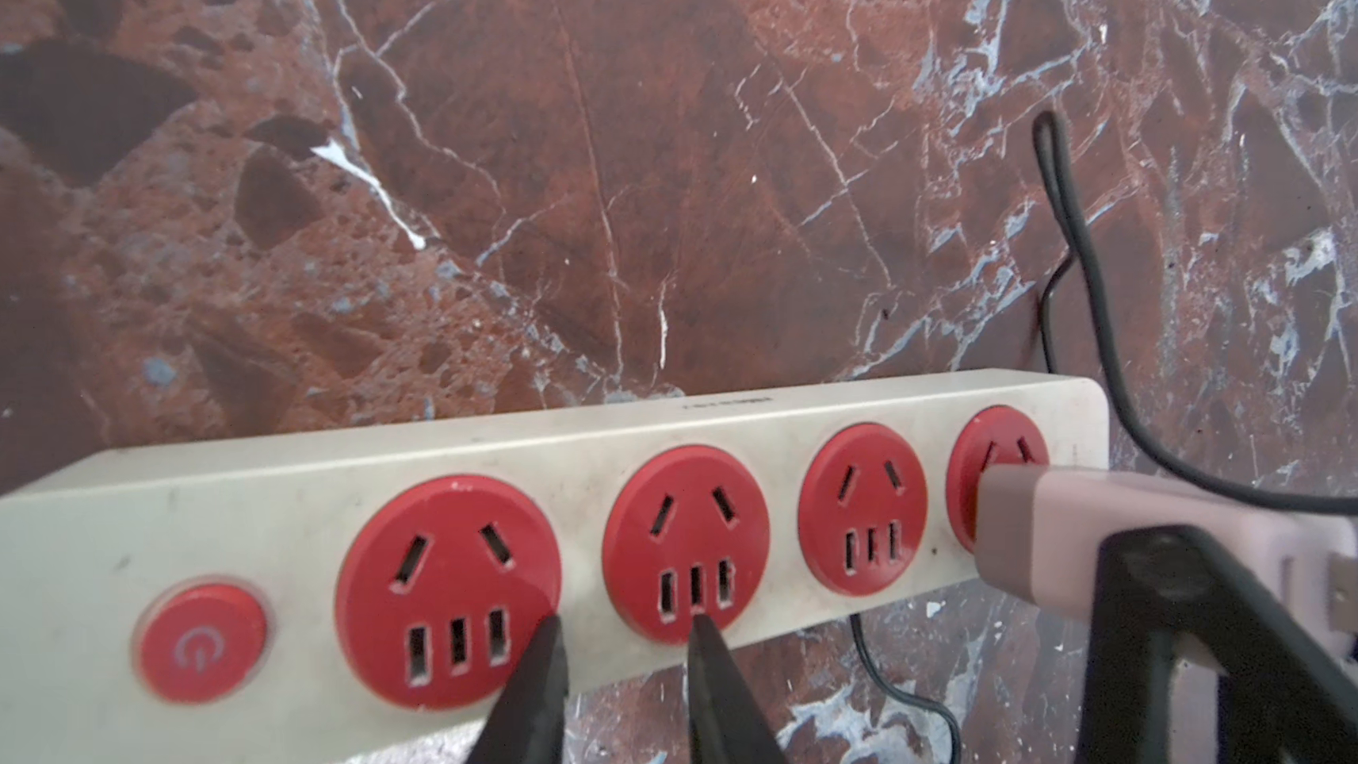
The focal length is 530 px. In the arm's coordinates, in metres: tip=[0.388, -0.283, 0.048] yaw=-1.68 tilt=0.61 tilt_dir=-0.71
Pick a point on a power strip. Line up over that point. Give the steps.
Power strip: pixel (41, 582)
Going straight down, the gripper lands at: (610, 626)
Offset right in the picture ≈ -0.082 m
Offset up in the picture ≈ 0.019 m
Picture right, in the arm's axes = (cos(yaw), sin(yaw)) = (cos(-1.68), sin(-1.68)) = (-0.109, -0.994)
Picture up, in the arm's axes = (-sin(yaw), cos(yaw)) = (0.994, -0.109)
Move = offset right * picture right + offset up * picture up = -0.082 * (-0.109, -0.994) + 0.019 * (0.994, -0.109) = (0.028, 0.079) m
Target = tip + move = (0.388, -0.283) + (0.028, 0.079) = (0.416, -0.204) m
Distance to move = sqrt(0.028^2 + 0.079^2) = 0.084 m
Lined up to begin with (within 0.02 m)? 0.084 >= 0.02, so no
